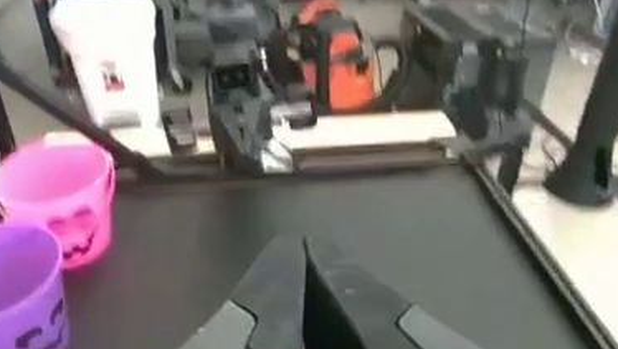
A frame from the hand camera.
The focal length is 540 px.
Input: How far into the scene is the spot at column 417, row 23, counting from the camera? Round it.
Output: 245 cm.
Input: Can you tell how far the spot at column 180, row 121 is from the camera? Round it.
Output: 63 cm.
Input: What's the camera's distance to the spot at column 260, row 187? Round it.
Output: 83 cm.
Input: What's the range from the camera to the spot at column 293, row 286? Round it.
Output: 8 cm.
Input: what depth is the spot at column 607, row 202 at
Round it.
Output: 224 cm.
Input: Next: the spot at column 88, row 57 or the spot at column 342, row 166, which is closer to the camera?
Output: The spot at column 342, row 166.
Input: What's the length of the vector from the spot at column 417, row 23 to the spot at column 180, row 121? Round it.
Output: 202 cm.
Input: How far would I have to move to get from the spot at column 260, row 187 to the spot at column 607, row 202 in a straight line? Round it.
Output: 190 cm.
